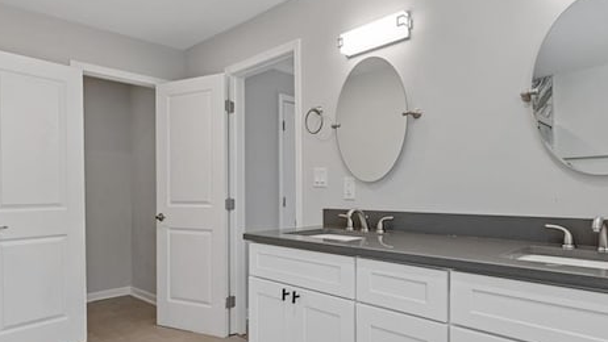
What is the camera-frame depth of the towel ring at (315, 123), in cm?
253.7
